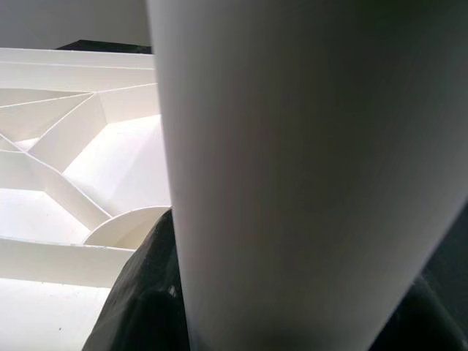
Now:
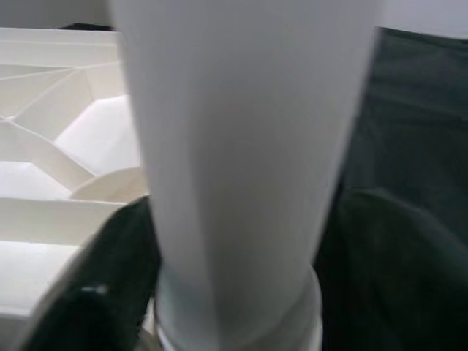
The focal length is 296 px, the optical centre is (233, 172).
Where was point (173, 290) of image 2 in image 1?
out of view
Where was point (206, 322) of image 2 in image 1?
out of view
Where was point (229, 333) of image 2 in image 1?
out of view
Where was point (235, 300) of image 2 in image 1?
out of view
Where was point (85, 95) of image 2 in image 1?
[99, 120]
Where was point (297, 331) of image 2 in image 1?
out of view
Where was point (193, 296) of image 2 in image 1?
out of view
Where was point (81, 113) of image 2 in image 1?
[95, 139]
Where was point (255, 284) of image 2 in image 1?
out of view
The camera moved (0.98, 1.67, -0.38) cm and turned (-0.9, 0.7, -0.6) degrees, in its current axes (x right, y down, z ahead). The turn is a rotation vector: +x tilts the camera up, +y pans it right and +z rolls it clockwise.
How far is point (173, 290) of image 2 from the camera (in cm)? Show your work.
Same point in image 1: out of view, so can't triangulate
Depth by eye ≈ 6.9 cm
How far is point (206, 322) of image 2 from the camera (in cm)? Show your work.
Same point in image 1: out of view, so can't triangulate
Depth by eye ≈ 6.7 cm
